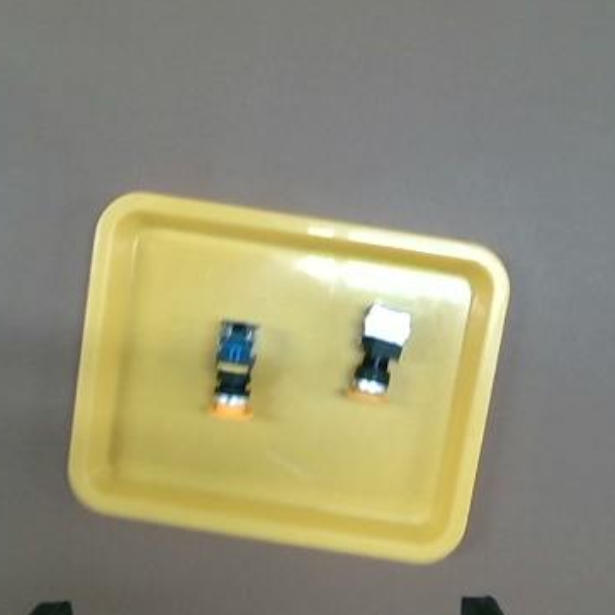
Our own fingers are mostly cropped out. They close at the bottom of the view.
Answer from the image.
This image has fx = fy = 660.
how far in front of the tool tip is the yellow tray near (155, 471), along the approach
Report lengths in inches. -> about 15.8 in
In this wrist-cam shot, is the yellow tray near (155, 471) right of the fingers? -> no
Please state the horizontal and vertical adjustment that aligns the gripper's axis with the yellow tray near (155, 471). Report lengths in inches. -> left 4.7 in, down 2.9 in
